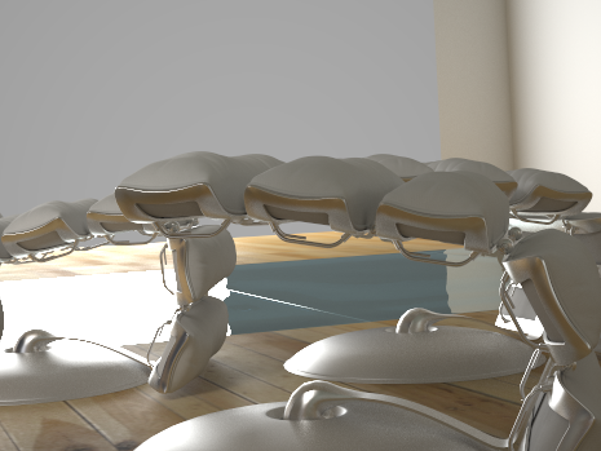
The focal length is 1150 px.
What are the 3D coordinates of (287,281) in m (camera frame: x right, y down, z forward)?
(-0.05, 0.22, 4.53)

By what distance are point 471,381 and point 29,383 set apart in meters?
0.84

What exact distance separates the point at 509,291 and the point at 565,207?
1.70ft

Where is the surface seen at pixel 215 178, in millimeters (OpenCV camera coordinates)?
(-104, -57, 1394)

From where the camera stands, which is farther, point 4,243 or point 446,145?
point 446,145

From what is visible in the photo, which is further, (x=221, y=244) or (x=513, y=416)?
(x=221, y=244)

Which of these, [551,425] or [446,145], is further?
[446,145]

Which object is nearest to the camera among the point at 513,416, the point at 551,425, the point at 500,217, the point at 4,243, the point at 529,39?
the point at 551,425

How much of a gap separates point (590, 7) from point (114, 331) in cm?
591

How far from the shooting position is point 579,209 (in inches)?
90.5

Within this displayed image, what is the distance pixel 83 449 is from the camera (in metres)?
1.76

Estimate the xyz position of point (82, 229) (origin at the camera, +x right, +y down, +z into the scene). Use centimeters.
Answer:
(-43, 1, 223)

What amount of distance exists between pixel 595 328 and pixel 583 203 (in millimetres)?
1025

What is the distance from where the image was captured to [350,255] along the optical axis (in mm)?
5880

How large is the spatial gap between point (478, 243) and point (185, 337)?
0.90m

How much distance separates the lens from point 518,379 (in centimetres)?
220

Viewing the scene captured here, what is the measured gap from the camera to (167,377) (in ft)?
6.93

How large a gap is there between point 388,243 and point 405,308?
332cm

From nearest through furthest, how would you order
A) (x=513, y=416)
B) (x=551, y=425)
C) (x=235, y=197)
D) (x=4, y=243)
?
(x=551, y=425) → (x=235, y=197) → (x=513, y=416) → (x=4, y=243)

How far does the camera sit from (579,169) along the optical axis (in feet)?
27.6

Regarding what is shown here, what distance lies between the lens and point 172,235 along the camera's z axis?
1484mm

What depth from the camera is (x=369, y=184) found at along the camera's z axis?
1.52 meters

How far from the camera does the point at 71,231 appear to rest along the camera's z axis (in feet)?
7.03
